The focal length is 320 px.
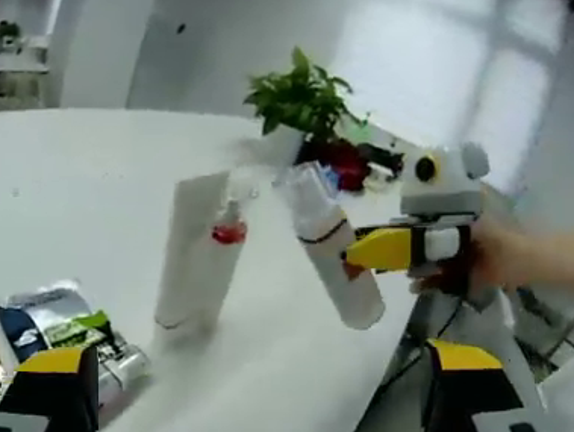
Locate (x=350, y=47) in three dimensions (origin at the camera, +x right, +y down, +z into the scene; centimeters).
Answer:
(51.1, -126.0, 216.4)

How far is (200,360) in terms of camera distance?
0.304 meters

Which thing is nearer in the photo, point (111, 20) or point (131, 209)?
point (131, 209)

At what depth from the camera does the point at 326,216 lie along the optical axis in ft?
0.625

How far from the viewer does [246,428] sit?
0.250 meters

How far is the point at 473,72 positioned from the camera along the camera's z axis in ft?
5.930

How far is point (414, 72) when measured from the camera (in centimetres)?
200.3

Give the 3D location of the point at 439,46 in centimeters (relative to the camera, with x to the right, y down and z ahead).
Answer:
(112.5, -118.5, 187.1)

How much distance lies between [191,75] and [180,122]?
2.023 meters

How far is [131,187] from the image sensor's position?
570 mm

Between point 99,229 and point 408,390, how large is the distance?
477 mm

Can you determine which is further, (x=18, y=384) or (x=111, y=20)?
(x=111, y=20)

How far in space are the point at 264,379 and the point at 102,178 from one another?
492 mm

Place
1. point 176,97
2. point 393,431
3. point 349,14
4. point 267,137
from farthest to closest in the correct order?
1. point 176,97
2. point 349,14
3. point 267,137
4. point 393,431

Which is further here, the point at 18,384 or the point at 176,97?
the point at 176,97

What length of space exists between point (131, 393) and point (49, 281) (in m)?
0.176

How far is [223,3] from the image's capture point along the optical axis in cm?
251.8

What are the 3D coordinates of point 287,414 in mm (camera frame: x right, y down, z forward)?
(5, 198, 278)

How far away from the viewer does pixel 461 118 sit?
1925 millimetres

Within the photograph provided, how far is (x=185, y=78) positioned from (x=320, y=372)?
3129mm

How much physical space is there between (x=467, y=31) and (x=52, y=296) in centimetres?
257.1

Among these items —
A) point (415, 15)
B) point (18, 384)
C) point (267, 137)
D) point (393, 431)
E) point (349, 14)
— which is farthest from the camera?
point (349, 14)

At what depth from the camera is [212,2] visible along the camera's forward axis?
256.0cm
